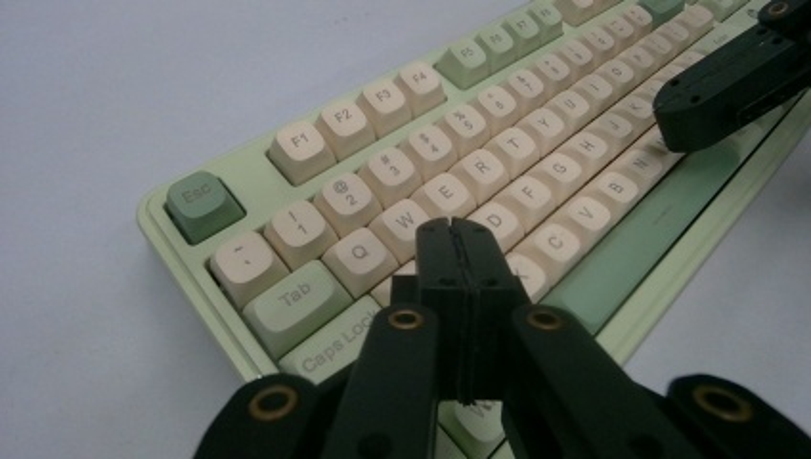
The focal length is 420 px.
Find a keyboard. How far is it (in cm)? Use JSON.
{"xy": [500, 134], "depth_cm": 16.2}
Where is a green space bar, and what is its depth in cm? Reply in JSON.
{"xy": [595, 287], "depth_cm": 13.2}
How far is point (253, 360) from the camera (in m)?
0.114
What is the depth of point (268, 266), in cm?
12.2
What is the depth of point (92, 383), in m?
0.132
